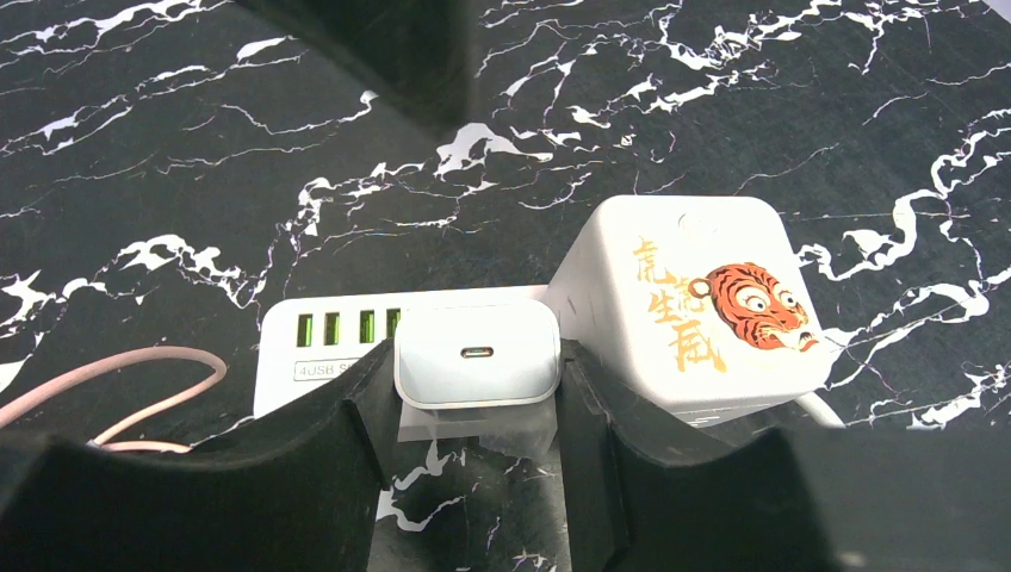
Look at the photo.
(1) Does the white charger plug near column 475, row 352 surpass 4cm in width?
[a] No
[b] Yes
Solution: a
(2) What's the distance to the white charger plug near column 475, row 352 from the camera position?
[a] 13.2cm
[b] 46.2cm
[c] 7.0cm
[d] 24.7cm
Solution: a
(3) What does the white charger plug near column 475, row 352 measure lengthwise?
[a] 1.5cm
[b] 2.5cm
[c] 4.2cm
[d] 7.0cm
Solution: c
